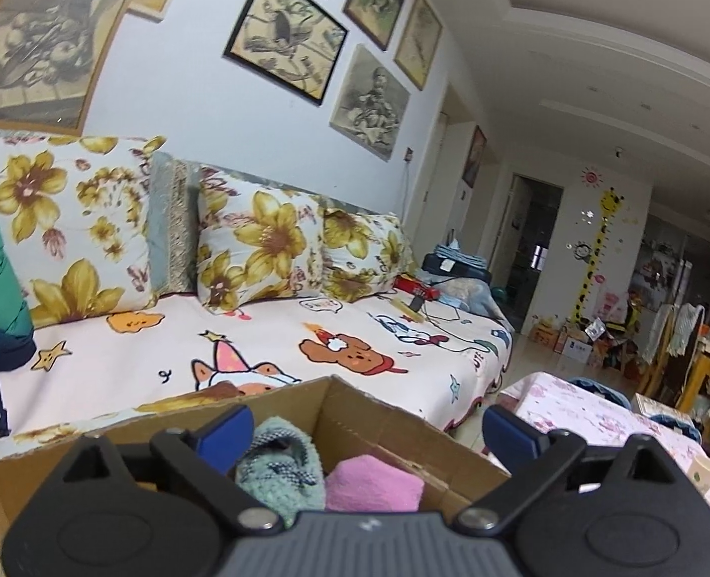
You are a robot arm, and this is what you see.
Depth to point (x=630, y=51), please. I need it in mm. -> Around 1332 mm.
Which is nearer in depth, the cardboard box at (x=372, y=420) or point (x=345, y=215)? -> the cardboard box at (x=372, y=420)
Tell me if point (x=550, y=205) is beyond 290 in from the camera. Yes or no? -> no
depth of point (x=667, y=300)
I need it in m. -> 3.177 m.
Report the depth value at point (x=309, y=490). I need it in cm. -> The camera is 22.4 cm from point (x=309, y=490).
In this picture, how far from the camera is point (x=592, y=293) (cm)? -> 316.4 cm.
